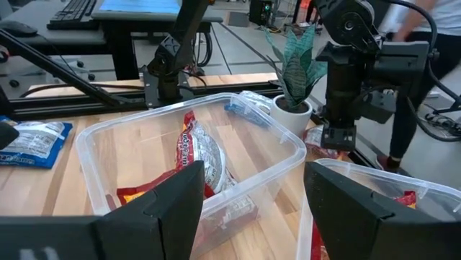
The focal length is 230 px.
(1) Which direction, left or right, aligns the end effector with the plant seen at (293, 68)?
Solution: right
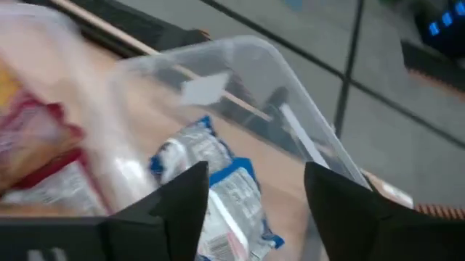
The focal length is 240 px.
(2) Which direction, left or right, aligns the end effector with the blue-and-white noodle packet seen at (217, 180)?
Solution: left
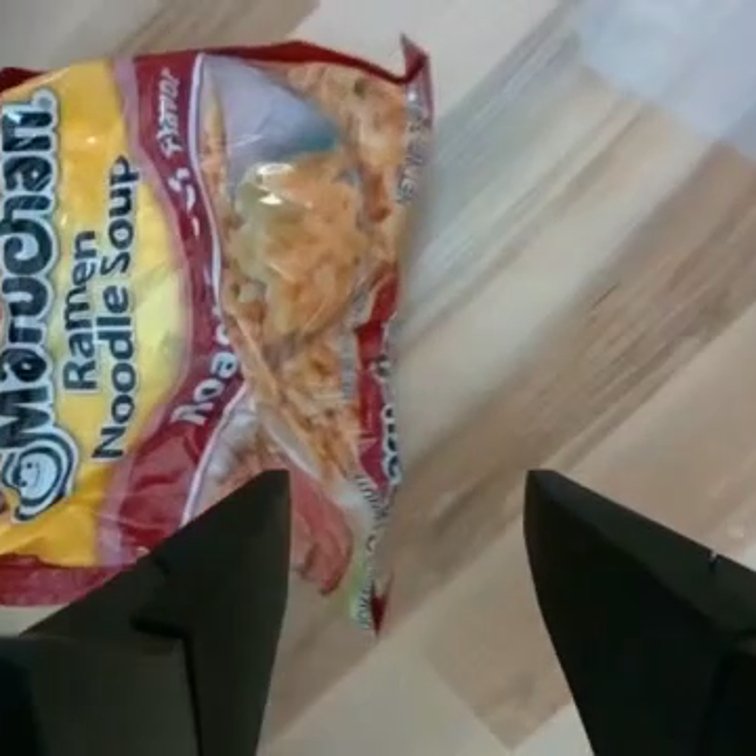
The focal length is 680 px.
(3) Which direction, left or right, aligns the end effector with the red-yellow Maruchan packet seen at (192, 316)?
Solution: left
